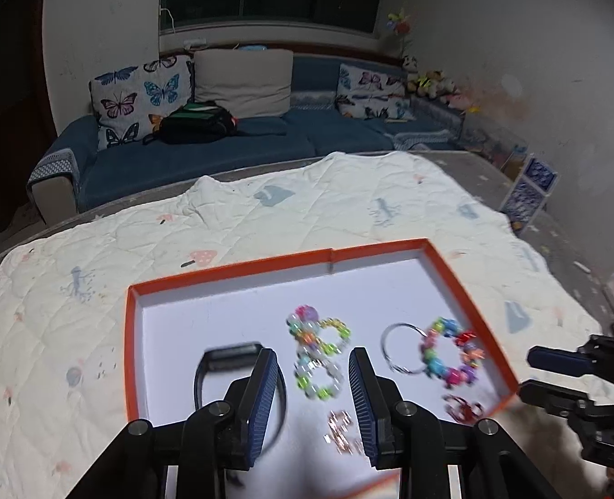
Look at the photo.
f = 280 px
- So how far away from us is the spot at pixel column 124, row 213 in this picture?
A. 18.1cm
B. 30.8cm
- B
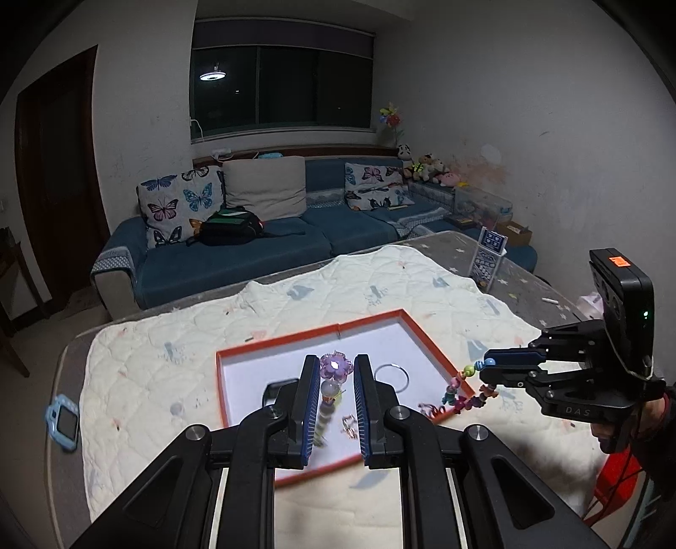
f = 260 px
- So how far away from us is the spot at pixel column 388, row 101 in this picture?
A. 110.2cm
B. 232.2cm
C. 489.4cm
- B
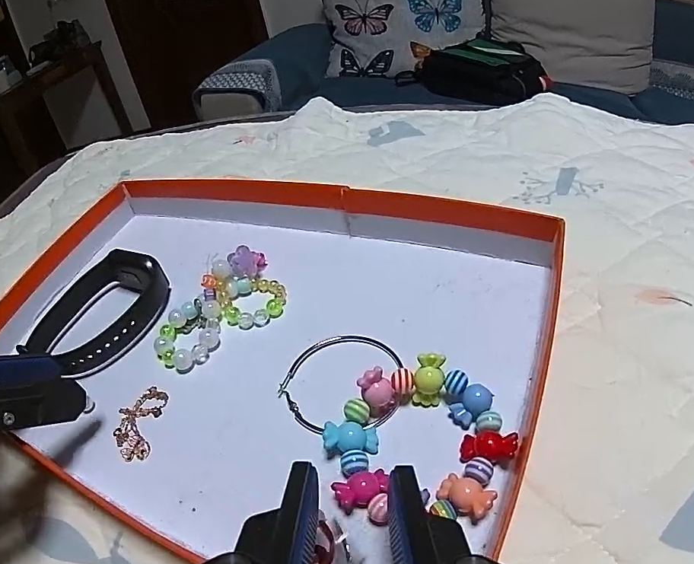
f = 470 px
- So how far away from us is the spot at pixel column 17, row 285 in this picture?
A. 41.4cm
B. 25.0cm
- B
